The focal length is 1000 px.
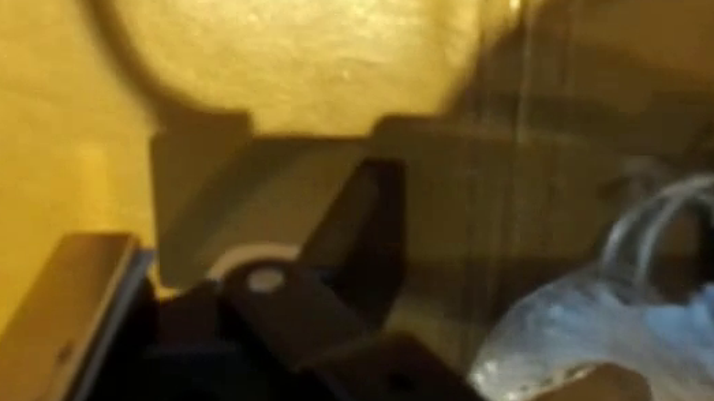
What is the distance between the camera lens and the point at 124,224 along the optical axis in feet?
0.527

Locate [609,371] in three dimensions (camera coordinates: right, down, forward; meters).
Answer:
(0.039, 0.026, 0.156)

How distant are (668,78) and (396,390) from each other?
6.8 cm

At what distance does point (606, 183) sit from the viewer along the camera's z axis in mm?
146

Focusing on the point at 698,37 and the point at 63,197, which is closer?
the point at 698,37

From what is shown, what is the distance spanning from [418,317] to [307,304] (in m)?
0.047

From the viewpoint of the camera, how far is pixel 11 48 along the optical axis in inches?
6.05

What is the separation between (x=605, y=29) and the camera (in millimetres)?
138

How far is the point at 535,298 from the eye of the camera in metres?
0.152

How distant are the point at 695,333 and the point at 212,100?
7.9cm

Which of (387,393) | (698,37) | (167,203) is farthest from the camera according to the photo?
(167,203)

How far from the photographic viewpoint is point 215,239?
0.159 m

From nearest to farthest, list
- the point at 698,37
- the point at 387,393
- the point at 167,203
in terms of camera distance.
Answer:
the point at 387,393 < the point at 698,37 < the point at 167,203

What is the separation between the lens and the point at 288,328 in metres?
0.111

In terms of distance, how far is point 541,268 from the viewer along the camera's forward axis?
0.501 feet

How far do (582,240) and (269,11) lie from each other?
2.27 inches

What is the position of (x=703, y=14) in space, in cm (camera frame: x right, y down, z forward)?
(4.8, -2.6, 13.5)

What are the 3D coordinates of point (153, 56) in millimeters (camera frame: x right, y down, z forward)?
(-31, -22, 150)

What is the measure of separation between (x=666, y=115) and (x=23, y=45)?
9.7 cm

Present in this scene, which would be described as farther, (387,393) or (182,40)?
(182,40)

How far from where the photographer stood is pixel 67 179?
160mm

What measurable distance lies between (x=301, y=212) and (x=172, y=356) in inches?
1.77
